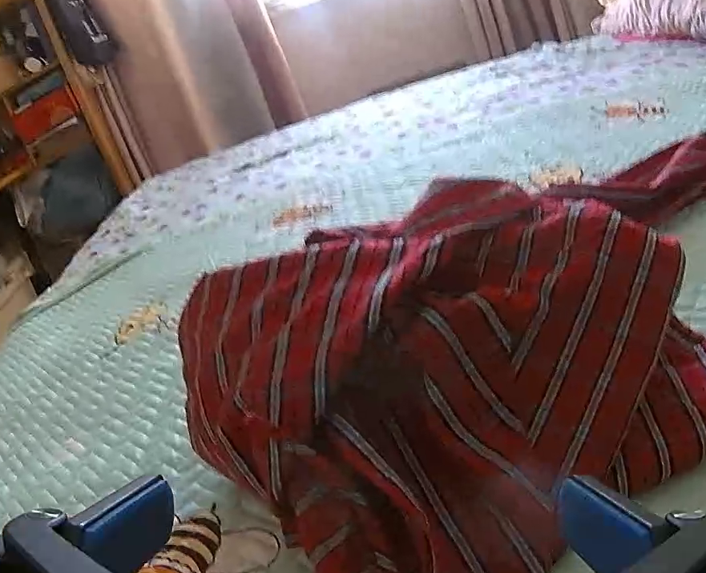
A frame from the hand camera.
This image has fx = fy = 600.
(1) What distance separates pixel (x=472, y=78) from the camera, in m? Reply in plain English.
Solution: In camera coordinates, pixel (x=472, y=78) has a depth of 1.66 metres.
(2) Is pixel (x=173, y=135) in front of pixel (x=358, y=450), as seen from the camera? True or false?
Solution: False.
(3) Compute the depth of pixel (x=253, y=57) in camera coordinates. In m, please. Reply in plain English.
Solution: The distance between the lens and pixel (x=253, y=57) is 2.50 metres.
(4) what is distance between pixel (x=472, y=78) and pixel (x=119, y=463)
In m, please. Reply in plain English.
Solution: The segment joining pixel (x=472, y=78) and pixel (x=119, y=463) has a length of 1.49 metres.
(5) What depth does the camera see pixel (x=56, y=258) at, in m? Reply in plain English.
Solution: Measured from the camera, pixel (x=56, y=258) is 2.36 metres away.
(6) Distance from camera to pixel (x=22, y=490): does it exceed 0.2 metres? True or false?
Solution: True.
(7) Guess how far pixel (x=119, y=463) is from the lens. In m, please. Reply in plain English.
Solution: Relative to the camera, pixel (x=119, y=463) sits at a depth of 0.52 metres.
